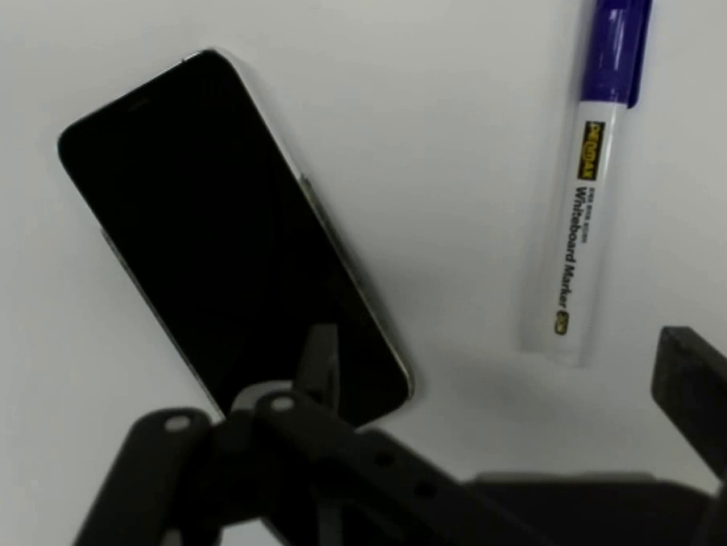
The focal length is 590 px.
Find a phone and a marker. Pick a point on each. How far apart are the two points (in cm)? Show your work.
Phone: at (224, 232), depth ≈ 21.4 cm
Marker: at (594, 177), depth ≈ 20.5 cm
Gap in the image plane ≈ 13.2 cm
Depth gap = 21.4 - 20.5 = 0.9 cm
Total distance = √(gap in the image plane² + depth gap²) = √(13.2² + 0.9²) = 13.2 cm
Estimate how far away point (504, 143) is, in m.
0.210
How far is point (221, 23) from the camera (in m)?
0.202
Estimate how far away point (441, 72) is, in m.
0.205
